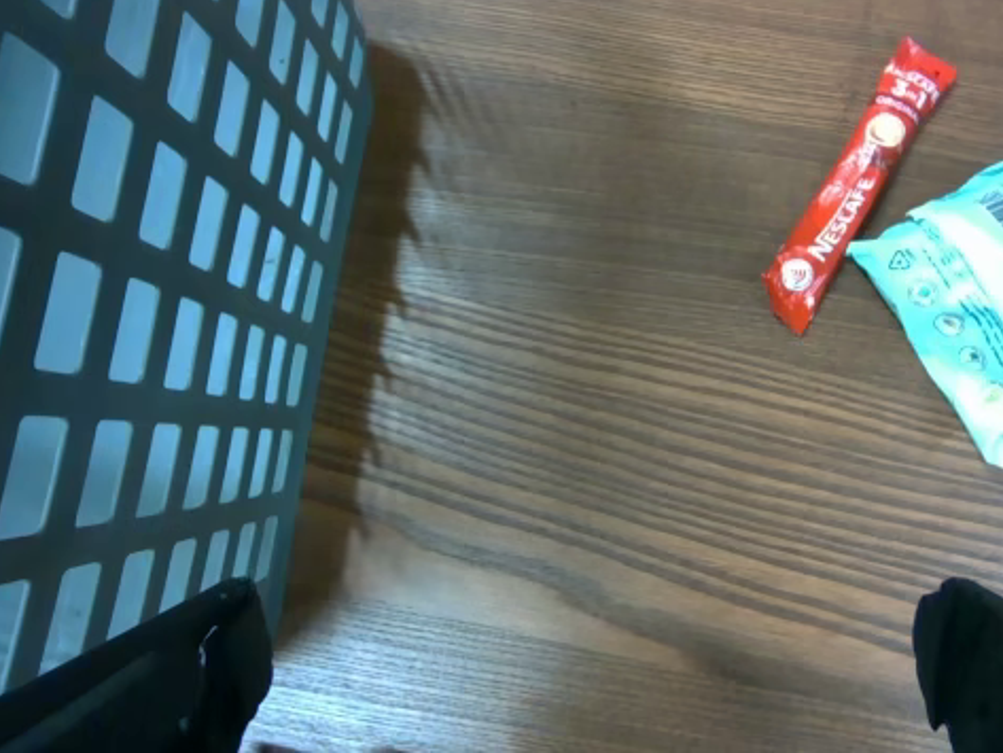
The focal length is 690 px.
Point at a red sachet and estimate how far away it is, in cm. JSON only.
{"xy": [919, 77], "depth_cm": 33.3}
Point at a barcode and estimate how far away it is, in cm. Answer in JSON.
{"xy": [997, 202], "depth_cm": 30.1}
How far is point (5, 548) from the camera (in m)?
0.143
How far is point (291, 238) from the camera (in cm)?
26.4
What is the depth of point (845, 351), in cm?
33.1
